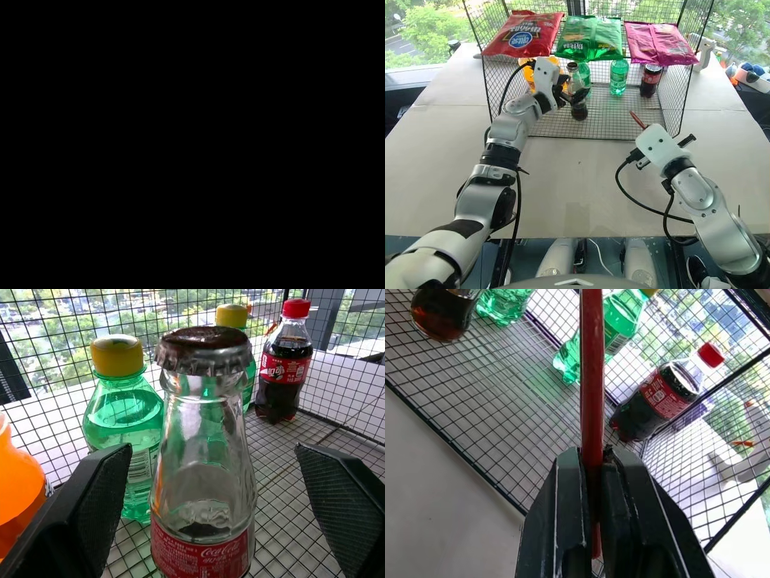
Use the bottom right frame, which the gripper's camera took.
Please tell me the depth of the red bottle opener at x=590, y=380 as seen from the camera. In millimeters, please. 77 millimeters
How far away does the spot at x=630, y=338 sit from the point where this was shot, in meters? 0.327 meters
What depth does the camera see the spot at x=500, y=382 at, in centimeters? 29.1 centimeters
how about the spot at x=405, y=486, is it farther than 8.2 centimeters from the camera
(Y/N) Y
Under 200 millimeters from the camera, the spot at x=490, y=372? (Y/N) N
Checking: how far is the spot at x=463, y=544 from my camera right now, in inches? 7.0 inches
